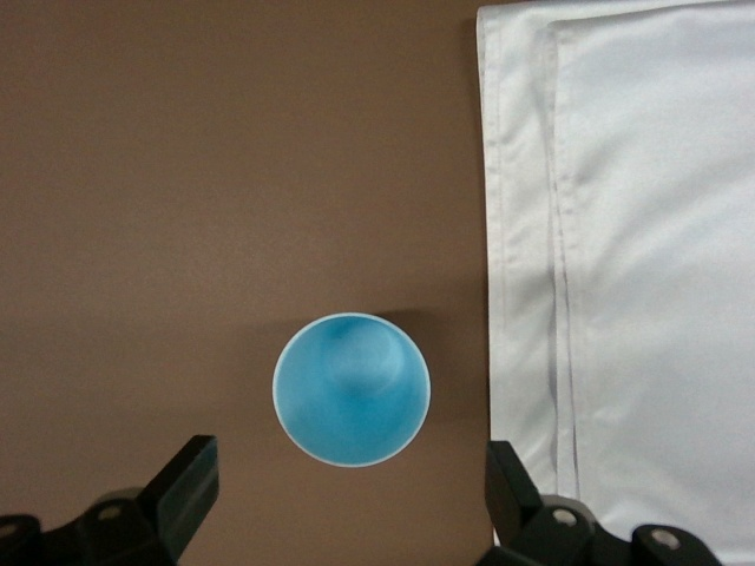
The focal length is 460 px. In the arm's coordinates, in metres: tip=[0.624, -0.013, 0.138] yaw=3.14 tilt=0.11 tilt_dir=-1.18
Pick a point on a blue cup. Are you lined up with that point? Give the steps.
Blue cup: at (352, 376)
Going straight down, the gripper lands at: (375, 384)
Gap right in the picture ≈ -0.015 m
Gap up in the picture ≈ 0.005 m
Picture right, in the arm's axes = (cos(yaw), sin(yaw)) = (cos(3.14), sin(3.14)) = (-1.000, 0.002)
Picture up, in the arm's axes = (-sin(yaw), cos(yaw)) = (-0.002, -1.000)
Move = gap right · picture right + gap up · picture up = -0.015 · (-1.000, 0.002) + 0.005 · (-0.002, -1.000) = (0.015, -0.005) m
Target = tip + move = (0.624, -0.013) + (0.015, -0.005) = (0.639, -0.018) m
Length of the move = √(0.015² + (-0.005)²) = 0.016 m
Lined up (within 0.02 m)? 0.016 < 0.02, so yes
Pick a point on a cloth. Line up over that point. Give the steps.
Cloth: at (619, 117)
Going straight down, the gripper lands at: (375, 384)
Gap right in the picture ≈ 0.160 m
Gap up in the picture ≈ 0.169 m
Picture right, in the arm's axes = (cos(yaw), sin(yaw)) = (cos(3.14), sin(3.14)) = (-1.000, 0.002)
Picture up, in the arm's axes = (-sin(yaw), cos(yaw)) = (-0.002, -1.000)
Move = gap right · picture right + gap up · picture up = 0.160 · (-1.000, 0.002) + 0.169 · (-0.002, -1.000) = (-0.160, -0.169) m
Target = tip + move = (0.624, -0.013) + (-0.160, -0.169) = (0.464, -0.182) m
Length of the move = √((-0.160)² + (-0.169)²) = 0.233 m
Lined up to begin with (within 0.02 m)? 0.233 ≥ 0.02, so no
